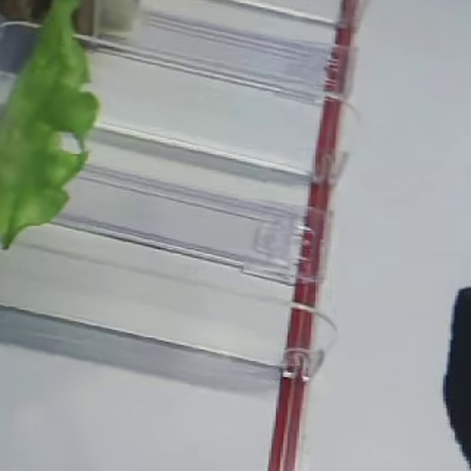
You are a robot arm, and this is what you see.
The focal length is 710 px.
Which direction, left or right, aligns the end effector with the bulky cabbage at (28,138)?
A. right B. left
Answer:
B
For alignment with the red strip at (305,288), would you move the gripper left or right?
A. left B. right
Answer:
B
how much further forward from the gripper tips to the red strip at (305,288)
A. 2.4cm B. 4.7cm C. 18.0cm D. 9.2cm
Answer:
C
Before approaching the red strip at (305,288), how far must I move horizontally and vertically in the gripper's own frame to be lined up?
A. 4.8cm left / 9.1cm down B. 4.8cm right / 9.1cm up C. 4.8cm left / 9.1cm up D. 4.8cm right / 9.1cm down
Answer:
D
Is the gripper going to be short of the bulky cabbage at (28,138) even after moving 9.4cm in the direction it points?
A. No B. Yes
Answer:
B
